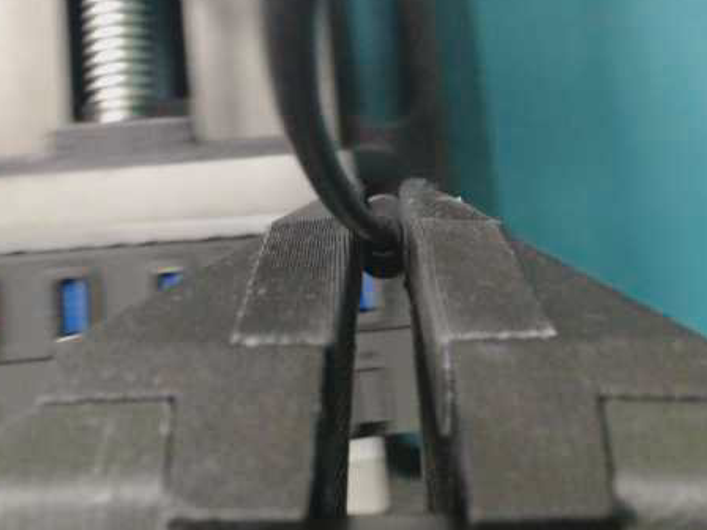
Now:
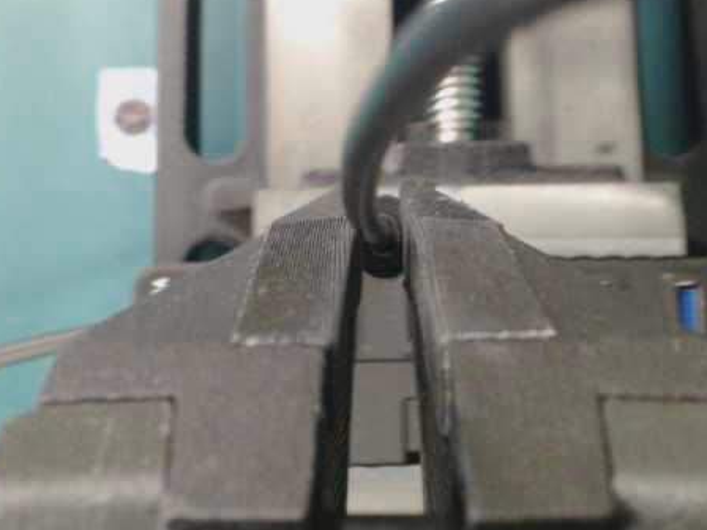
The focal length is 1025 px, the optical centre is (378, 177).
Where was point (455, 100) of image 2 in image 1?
[120, 76]
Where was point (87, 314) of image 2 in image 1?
out of view
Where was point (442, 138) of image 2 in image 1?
[105, 117]
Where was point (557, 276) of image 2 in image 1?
on the gripper
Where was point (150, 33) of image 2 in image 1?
out of view
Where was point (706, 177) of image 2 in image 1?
[416, 141]
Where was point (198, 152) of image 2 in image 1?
out of view
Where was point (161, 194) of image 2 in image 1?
out of view
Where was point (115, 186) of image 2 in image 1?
out of view
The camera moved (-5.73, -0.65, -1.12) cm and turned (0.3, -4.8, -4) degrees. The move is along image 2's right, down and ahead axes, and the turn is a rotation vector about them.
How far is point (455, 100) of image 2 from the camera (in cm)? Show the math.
Match in image 1: (120, 76)
Lens distortion: small
With the camera's turn undone = (120, 76) rotated by (-0.3, 4.8, 4) degrees = (217, 69)
Parallax in x = 217 - 455 = -238 px
Pixels from centre = 217 - 378 = -161 px
Depth = (focal length × move right - pixels from centre × move ahead) / parallax = (1025 × (-5.73) - (-161) × (-1.12)) / (-238) = (-5873.25 - 180.32) / (-238) = -6053.57 / (-238) = 25.4 cm
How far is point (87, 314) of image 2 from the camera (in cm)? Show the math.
Match in image 1: out of view, so can't triangulate
Estimated depth ≈ 28.1 cm
